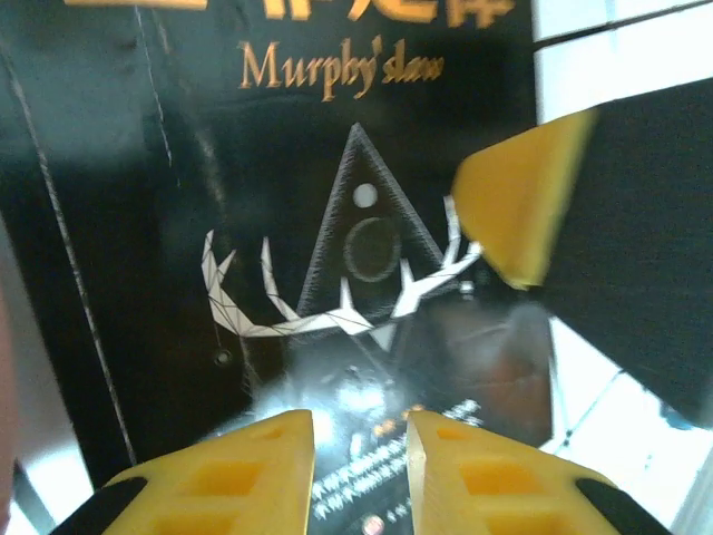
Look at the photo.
What's the distance to the point at column 470, row 354 from the camera position, in cm?
17.1 cm from the camera.
what depth is the point at column 341, row 344 at
(in cm)
Around 13.4 cm.
please estimate depth for the point at column 656, row 95
(in cm)
Maybe 6.9 cm.
distance camera the point at column 301, row 148
(in cm)
Around 11.9 cm.
Report the depth value at the point at column 360, row 69. (in cm)
Roughly 12.8 cm from the viewpoint.
What is the depth value of the point at column 353, row 164, in cm?
Maybe 13.0 cm.
